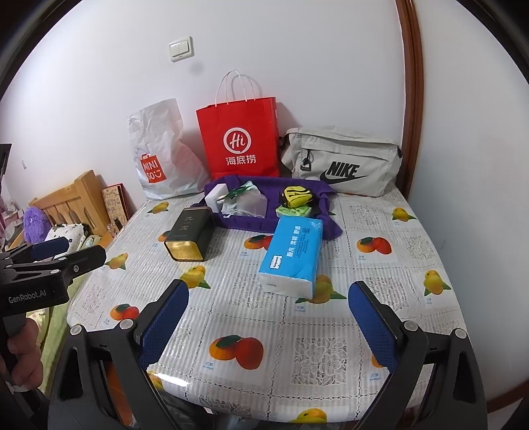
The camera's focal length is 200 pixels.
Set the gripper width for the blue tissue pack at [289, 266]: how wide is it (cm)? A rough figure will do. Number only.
9
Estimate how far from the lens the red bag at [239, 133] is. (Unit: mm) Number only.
558
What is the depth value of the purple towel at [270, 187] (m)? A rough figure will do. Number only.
0.62
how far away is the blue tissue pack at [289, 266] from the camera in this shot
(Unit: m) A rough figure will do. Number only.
0.32
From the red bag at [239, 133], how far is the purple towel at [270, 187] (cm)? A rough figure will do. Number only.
19
